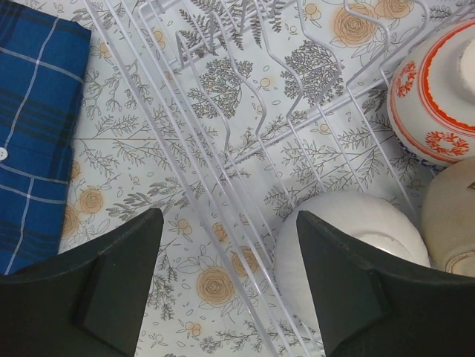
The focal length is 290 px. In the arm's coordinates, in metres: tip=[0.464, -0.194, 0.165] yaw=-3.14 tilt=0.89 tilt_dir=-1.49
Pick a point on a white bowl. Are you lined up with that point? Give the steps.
White bowl: pixel (431, 96)
Going straight down, the gripper lands at: (245, 201)
Offset right in the picture ≈ 0.134 m
Offset up in the picture ≈ 0.078 m
Picture right, in the arm's axes = (cos(yaw), sin(yaw)) = (cos(-3.14), sin(-3.14)) = (-1.000, -0.002)
Picture up, in the arm's axes = (-sin(yaw), cos(yaw)) = (0.002, -1.000)
Move = offset right × picture right + offset up × picture up = 0.134 × (-1.000, -0.002) + 0.078 × (0.002, -1.000) = (-0.134, -0.078) m
New position = tip + move = (0.464, -0.194) + (-0.134, -0.078) = (0.330, -0.272) m
Length of the move = √((-0.134)² + (-0.078)²) = 0.155 m
Lined up (within 0.02 m)? 0.155 ≥ 0.02, so no
